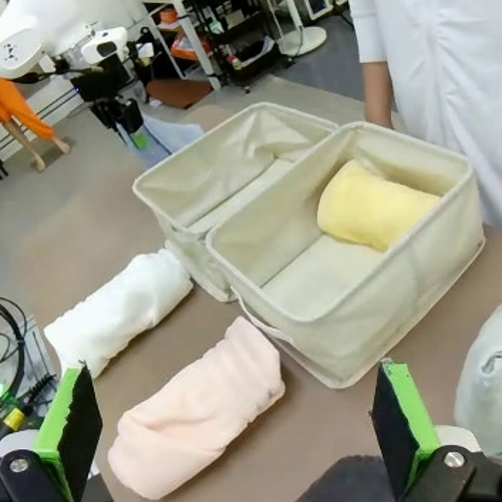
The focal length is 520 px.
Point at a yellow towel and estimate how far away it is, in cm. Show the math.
Location: (369, 209)
Opposite edges: (360, 243), (387, 180)
Span in the image = √((387 - 360)² + (243 - 180)²) = 69 px
True span ≈ 9.1 cm
Distance = focal length × true span / span in the image = 520 × 9.1 / 69 = 68.6 cm
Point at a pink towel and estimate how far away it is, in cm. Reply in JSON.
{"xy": [178, 430], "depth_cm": 53.2}
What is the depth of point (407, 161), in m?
0.643
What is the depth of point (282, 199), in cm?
68.4
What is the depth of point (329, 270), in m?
0.696
